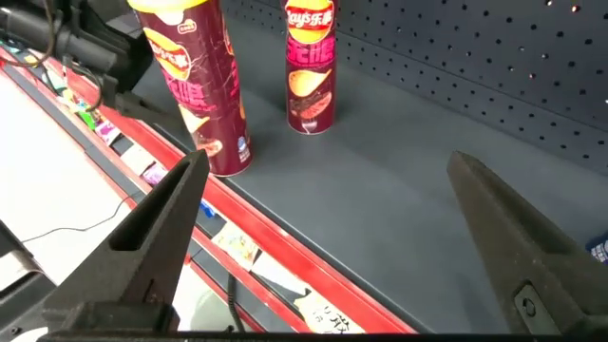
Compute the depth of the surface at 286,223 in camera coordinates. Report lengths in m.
About 0.334 m.
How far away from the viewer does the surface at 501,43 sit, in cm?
About 35.9 cm.
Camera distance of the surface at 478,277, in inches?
About 11.6 in.
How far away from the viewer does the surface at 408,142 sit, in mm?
About 406 mm.
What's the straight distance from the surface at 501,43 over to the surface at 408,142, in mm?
About 152 mm.
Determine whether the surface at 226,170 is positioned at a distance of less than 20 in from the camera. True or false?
True.
